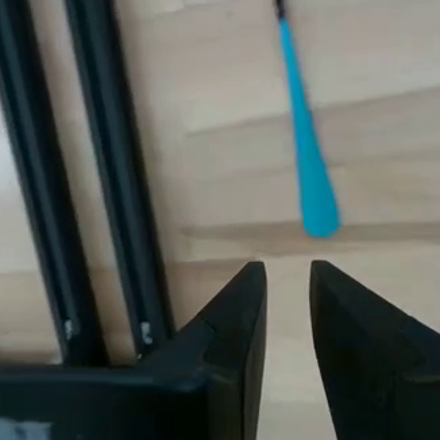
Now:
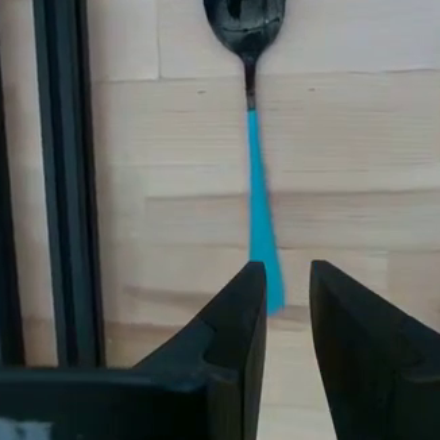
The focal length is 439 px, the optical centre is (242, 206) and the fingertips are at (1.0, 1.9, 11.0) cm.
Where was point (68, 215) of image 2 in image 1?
[115, 159]
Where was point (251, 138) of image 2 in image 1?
[286, 54]
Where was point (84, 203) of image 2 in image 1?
[129, 149]
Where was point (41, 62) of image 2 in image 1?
[68, 9]
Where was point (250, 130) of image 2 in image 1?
[283, 46]
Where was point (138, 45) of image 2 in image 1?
out of view
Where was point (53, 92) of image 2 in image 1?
[84, 38]
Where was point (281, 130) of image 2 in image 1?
[317, 39]
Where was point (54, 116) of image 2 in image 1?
[89, 63]
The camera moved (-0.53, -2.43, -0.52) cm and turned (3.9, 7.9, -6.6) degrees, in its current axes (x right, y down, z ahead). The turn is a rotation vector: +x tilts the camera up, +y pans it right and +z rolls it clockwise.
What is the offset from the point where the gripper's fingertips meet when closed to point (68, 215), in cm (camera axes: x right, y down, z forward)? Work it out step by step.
In image 1: (115, 159)
Lens distortion: small
Without the rotation = (115, 159) rotated by (-3.9, -7.9, 6.6) degrees = (52, 169)
Parallax in y = 169 - 215 = -46 px
Pixels from centre = 169 - 206 = -37 px
Depth = (focal length · move down - pixels from centre · move ahead) / parallax = (439 · (-2.43) - (-37) · (-0.52)) / (-46) = (-1066.77 - 19.24) / (-46) = -1086.01 / (-46) = 23.6 cm
Right of the camera = (x - centre x) · depth / focal length = (68 - 242) · 23.6 / 439 = -9.4 cm
Down from the camera = (y - centre y) · depth / focal length = (215 - 206) · 23.6 / 439 = 0.5 cm
Offset = (right, down, depth) - fingertips = (-9.4, 0.5, 23.6) - (1.0, 1.9, 11.0) = (-10.4, -1.4, 12.6) cm
If I closed now, would that point be between the fingertips? no
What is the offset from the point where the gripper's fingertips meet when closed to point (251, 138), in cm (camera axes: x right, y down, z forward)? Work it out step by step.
In image 1: (286, 54)
Lens distortion: small
Without the rotation = (286, 54) rotated by (-3.9, -7.9, 6.6) degrees = (240, 90)
Parallax in y = 90 - 138 = -48 px
Pixels from centre = 90 - 206 = -116 px
Depth = (focal length · move down - pixels from centre · move ahead) / parallax = (439 · (-2.43) - (-116) · (-0.52)) / (-48) = (-1066.77 - 60.32) / (-48) = -1127.09 / (-48) = 23.5 cm
Right of the camera = (x - centre x) · depth / focal length = (251 - 242) · 23.5 / 439 = 0.5 cm
Down from the camera = (y - centre y) · depth / focal length = (138 - 206) · 23.5 / 439 = -3.6 cm
Offset = (right, down, depth) - fingertips = (0.5, -3.6, 23.5) - (1.0, 1.9, 11.0) = (-0.5, -5.5, 12.5) cm
If I closed now, would that point be between the fingertips? no
